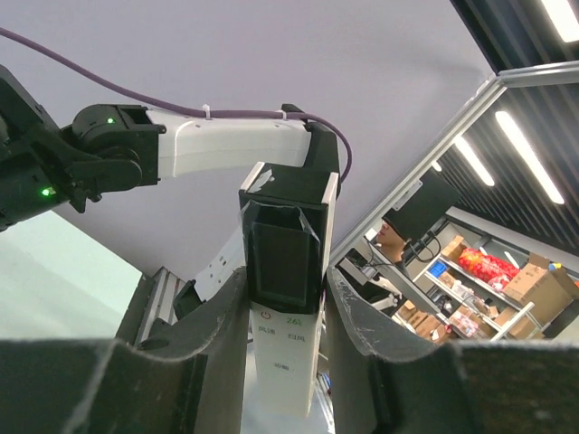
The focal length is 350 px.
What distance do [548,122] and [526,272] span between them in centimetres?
180.7

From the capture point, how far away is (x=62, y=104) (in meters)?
0.69

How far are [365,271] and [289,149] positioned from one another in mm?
781

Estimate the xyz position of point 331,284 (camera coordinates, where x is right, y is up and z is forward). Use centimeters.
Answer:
(1.3, -2.2, 12.0)

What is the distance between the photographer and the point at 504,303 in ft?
12.82

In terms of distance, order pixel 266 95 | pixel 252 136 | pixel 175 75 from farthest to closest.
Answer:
pixel 266 95 → pixel 175 75 → pixel 252 136

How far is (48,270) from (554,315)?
4570mm

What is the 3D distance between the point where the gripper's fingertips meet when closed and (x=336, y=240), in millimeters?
788

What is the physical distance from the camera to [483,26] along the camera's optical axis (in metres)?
2.31

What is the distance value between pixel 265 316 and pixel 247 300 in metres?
0.02

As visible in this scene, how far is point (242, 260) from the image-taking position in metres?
0.48

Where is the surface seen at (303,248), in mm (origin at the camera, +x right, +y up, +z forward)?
(4, -9, 116)

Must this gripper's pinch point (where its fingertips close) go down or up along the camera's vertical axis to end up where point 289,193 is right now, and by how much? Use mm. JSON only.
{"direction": "up", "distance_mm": 26}

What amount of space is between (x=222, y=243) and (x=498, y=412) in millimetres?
850

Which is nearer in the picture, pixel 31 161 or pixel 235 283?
pixel 235 283

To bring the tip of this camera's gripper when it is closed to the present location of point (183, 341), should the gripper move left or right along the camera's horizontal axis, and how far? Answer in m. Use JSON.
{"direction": "left", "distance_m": 0.021}

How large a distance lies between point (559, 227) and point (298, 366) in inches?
182.25

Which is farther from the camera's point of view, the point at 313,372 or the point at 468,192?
the point at 468,192

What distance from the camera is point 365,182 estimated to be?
2.946ft

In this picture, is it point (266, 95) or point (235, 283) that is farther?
point (266, 95)

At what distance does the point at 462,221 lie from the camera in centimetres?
483.9

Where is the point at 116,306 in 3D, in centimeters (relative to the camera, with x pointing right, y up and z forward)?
(-30.3, -14.9, 60.2)

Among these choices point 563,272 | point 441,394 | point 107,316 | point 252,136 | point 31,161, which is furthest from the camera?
point 563,272

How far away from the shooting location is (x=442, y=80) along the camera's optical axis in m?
0.86

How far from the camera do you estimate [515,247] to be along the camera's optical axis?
13.947ft

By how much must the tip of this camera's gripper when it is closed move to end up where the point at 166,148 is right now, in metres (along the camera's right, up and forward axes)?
(-0.118, 0.085, 0.183)

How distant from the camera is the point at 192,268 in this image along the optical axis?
860 mm
